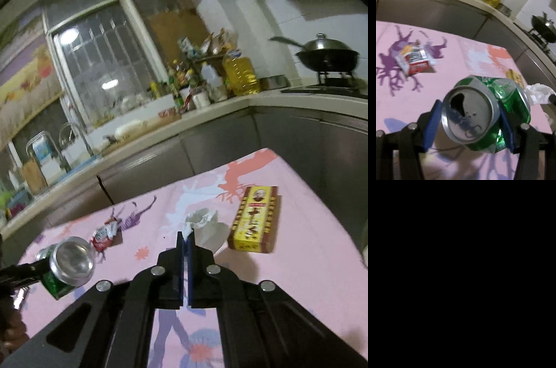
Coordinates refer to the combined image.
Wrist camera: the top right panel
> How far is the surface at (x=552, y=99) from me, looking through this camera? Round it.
From where the picture was taken, the surface at (x=552, y=99) is about 22 cm away.
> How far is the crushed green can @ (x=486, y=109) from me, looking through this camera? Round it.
From where the picture was taken, the crushed green can @ (x=486, y=109) is about 10 cm away.
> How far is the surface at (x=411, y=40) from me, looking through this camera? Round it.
From where the picture was taken, the surface at (x=411, y=40) is about 28 cm away.
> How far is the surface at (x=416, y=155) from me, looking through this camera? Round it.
From where the picture was taken, the surface at (x=416, y=155) is about 6 cm away.
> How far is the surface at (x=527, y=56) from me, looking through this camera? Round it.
From where the picture was taken, the surface at (x=527, y=56) is about 67 cm away.
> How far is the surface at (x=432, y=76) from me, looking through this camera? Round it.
From where the picture was taken, the surface at (x=432, y=76) is about 25 cm away.
